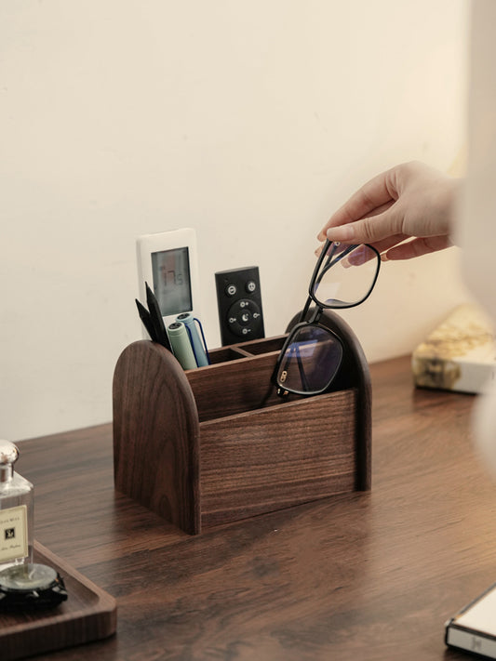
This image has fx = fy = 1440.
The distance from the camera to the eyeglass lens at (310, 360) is 1117 millimetres.
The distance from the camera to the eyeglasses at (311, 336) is 1120 millimetres.
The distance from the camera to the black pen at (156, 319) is 1070 millimetres.
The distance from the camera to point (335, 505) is 1102 millimetres.
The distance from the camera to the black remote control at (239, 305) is 1175 millimetres.
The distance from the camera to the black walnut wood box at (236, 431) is 1058 millimetres.
